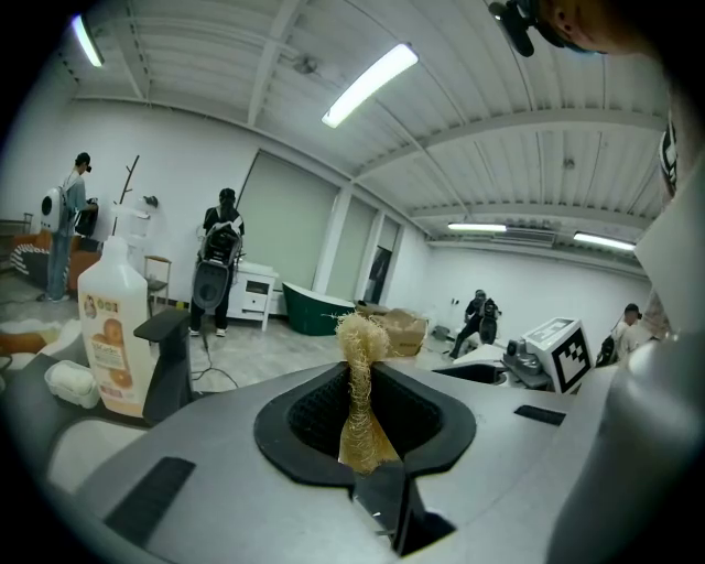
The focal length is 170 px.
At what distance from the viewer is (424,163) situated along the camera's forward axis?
2.092 m

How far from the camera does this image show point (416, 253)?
4389 millimetres

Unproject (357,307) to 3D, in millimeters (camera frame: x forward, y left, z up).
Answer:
(2743, 19, -448)

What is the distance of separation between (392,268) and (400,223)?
112.6 cm

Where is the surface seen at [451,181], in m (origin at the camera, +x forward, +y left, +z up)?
(2.283, -1.503, 1.627)

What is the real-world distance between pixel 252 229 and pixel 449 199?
138.09 inches

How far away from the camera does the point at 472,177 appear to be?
2006 millimetres

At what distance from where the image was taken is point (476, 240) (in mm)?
3638

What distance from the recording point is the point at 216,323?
149.1 centimetres

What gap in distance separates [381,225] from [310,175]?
1775mm

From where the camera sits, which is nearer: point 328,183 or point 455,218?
point 328,183

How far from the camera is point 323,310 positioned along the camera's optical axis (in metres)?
2.308

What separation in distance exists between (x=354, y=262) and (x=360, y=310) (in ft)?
3.756

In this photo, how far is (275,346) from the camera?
173.7 centimetres

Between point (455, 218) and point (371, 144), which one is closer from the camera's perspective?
point (371, 144)

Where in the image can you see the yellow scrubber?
(358, 342)

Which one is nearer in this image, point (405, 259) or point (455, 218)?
point (455, 218)

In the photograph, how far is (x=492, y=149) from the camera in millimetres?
1347
